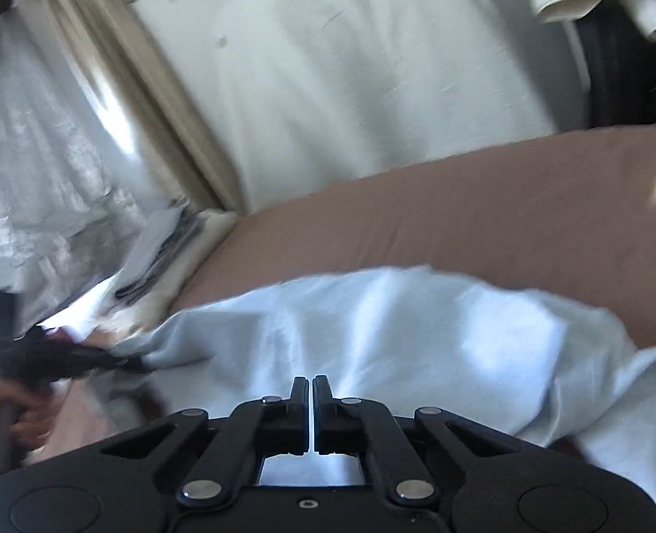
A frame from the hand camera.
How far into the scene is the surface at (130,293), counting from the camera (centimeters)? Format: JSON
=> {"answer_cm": 57.5}
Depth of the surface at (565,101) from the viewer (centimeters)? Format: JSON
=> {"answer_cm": 68.5}
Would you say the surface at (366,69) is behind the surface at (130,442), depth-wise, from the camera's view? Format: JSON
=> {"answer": true}
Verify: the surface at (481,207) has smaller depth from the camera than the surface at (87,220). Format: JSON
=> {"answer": true}
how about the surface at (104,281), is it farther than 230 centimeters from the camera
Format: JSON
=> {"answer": false}
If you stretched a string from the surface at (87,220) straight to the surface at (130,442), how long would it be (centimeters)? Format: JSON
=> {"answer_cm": 123.5}
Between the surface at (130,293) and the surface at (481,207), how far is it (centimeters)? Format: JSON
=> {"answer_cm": 56.8}
